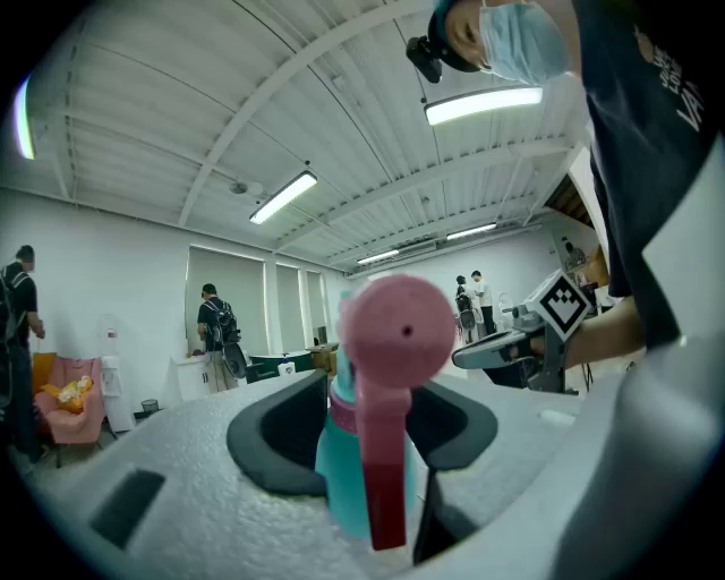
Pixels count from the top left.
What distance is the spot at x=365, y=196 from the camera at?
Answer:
The spot at x=365, y=196 sits about 2.54 m away.
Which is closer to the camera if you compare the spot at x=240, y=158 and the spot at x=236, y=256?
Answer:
The spot at x=240, y=158, I think.
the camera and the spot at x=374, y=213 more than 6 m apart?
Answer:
Nope.
